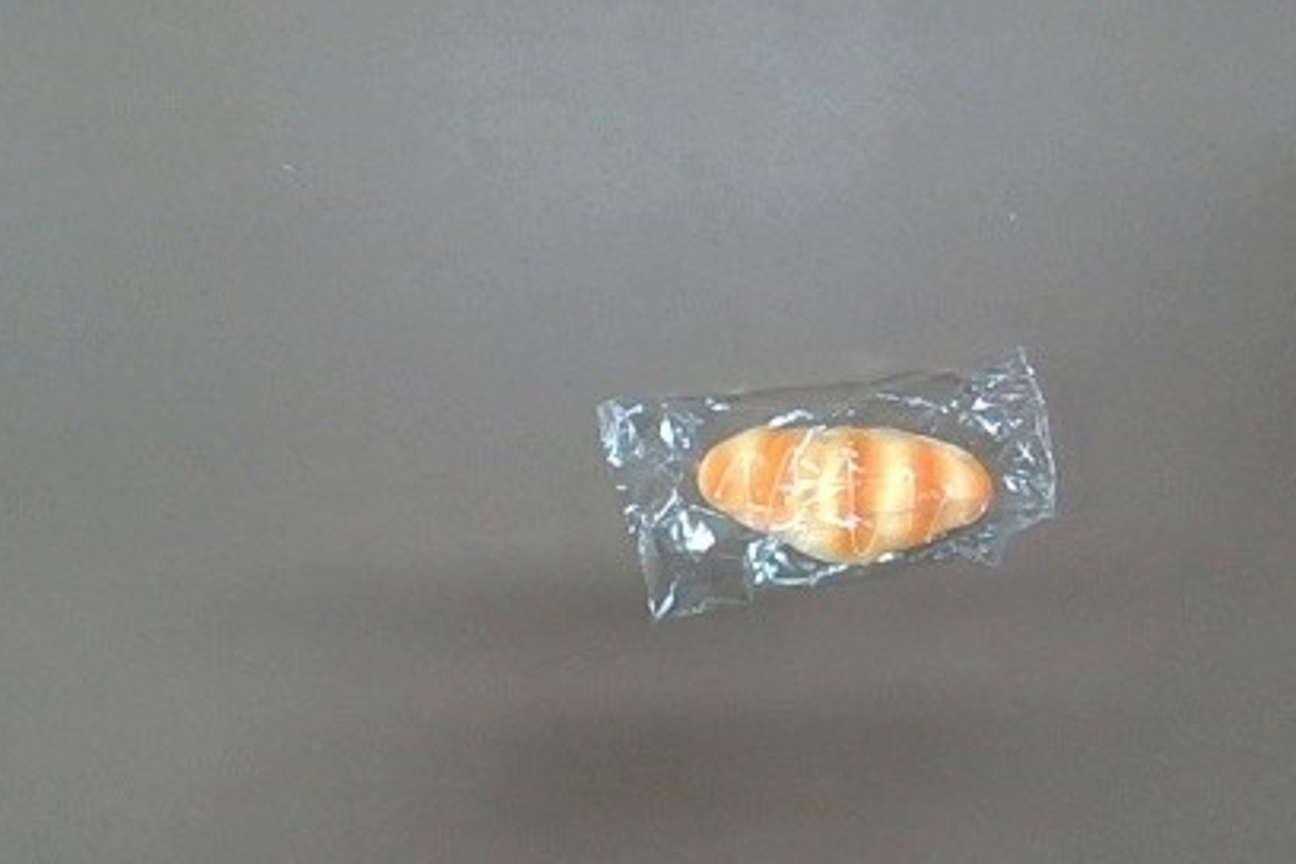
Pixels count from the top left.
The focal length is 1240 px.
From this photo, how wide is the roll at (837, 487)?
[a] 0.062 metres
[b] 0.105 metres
a
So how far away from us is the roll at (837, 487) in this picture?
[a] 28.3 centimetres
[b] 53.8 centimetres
b
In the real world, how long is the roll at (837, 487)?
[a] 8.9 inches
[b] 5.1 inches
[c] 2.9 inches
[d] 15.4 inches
b
